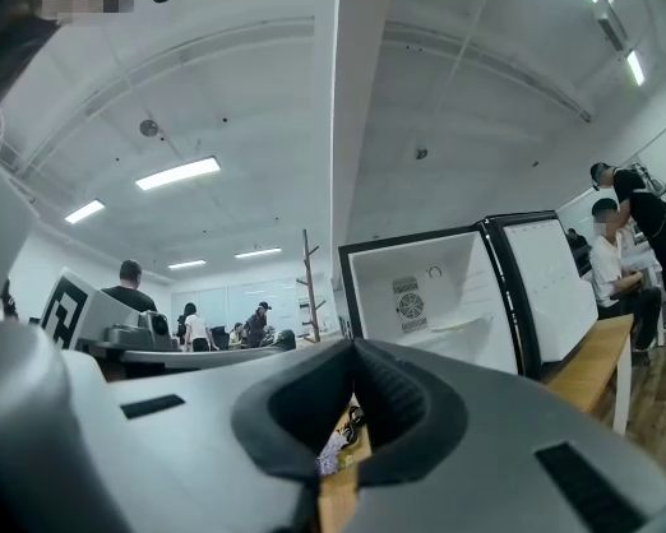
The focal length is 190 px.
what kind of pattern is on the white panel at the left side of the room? black and white blocky squares
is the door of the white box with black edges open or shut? open
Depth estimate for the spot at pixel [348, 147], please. Around 1.17 m
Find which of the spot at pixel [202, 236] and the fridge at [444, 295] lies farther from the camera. The spot at pixel [202, 236]
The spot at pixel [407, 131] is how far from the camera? Around 2.25 m
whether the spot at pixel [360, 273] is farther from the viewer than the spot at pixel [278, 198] No
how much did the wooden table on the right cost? i can't tell its price from a photo.
